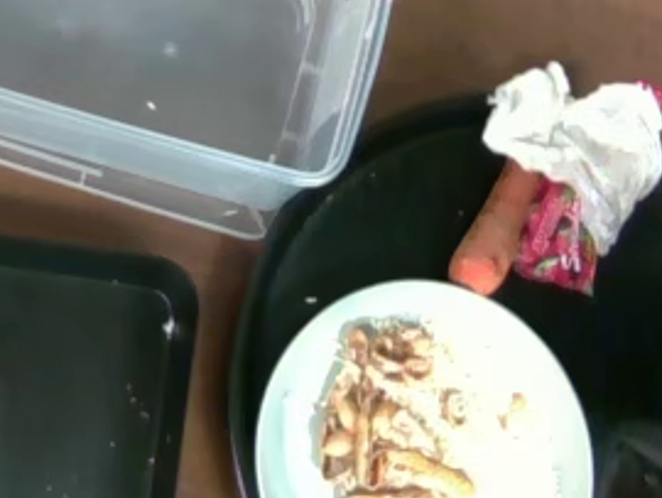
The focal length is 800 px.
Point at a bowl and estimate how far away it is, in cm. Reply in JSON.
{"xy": [467, 317], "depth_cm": 44.9}
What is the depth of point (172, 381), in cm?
42.8
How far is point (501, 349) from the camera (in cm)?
45.0
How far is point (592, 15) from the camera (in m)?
0.540
